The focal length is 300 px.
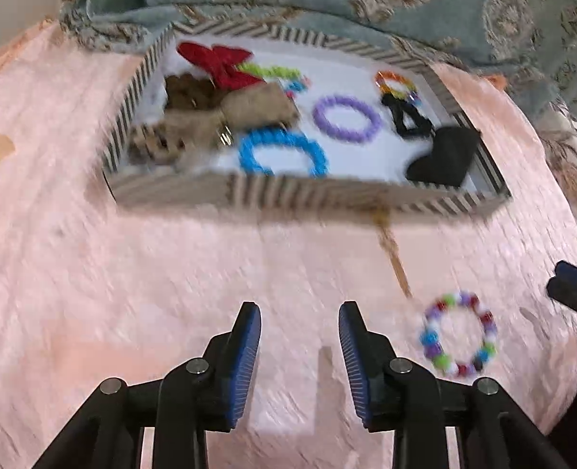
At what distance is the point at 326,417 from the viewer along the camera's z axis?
135 millimetres

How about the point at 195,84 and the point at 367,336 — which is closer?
the point at 367,336

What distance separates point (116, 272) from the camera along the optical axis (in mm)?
146

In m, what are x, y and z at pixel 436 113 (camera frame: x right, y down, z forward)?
(0.181, -0.150, 0.308)

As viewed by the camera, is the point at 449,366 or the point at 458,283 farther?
the point at 458,283

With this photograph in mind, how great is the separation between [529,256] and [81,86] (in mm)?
504

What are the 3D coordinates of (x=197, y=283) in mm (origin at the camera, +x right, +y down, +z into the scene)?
(-51, 27, 158)

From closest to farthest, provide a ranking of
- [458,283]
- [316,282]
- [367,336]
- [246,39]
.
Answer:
[367,336] → [316,282] → [458,283] → [246,39]

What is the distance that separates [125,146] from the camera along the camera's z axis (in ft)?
0.565

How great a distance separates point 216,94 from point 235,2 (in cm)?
22.0

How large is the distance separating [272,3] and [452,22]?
29.9 centimetres

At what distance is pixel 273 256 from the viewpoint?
178mm

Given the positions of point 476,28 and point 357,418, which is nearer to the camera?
point 357,418

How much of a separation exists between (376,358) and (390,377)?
0.033 feet

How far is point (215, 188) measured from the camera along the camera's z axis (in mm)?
167

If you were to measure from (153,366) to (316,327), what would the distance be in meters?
0.092

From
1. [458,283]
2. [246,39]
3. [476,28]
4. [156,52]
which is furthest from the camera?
[476,28]

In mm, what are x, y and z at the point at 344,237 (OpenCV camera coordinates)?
(38, 2, 196)

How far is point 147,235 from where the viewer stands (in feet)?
0.536

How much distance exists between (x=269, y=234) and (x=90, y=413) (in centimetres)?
14.6

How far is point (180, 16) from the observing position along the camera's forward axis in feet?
0.937

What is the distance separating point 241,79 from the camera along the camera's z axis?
0.216 metres

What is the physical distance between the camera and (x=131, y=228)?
16.3 centimetres
